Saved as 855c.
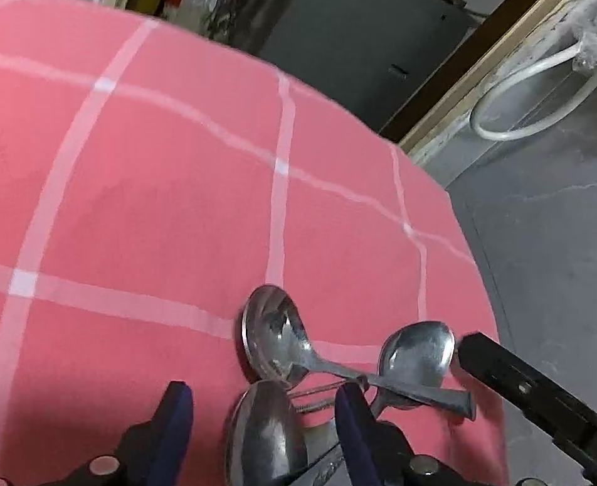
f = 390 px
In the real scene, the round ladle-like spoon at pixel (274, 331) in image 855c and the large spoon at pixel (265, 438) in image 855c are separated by 4 cm, point to point.
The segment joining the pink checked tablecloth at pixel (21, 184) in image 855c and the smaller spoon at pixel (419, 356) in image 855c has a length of 20 cm.
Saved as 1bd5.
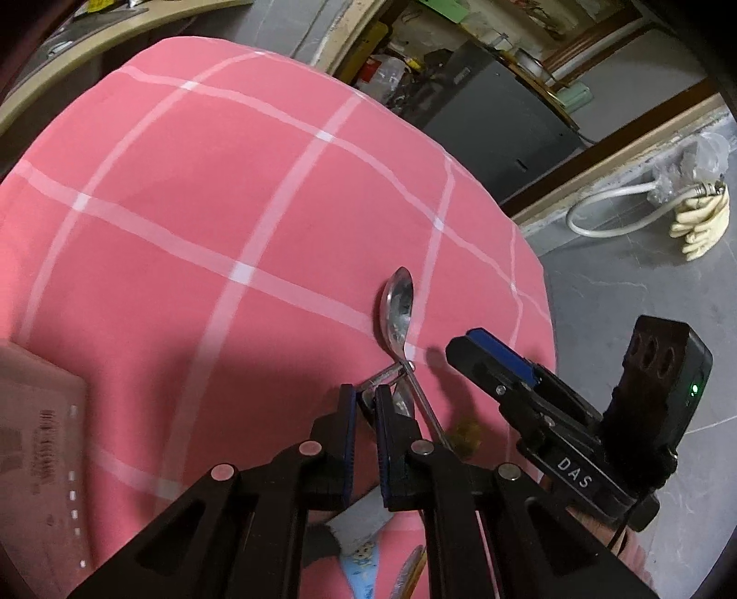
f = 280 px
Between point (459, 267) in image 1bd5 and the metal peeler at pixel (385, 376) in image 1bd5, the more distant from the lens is point (459, 267) in image 1bd5.
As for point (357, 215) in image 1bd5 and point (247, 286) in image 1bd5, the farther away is point (357, 215) in image 1bd5.
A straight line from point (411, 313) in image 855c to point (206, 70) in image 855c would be 20 cm long.
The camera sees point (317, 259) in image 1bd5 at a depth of 14 cm.
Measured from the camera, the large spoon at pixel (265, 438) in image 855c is 12 cm away.
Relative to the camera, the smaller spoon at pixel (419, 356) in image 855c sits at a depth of 18 cm.
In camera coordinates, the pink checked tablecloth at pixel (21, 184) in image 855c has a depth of 12 cm.
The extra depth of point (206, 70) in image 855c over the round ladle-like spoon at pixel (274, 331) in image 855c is 7 cm.
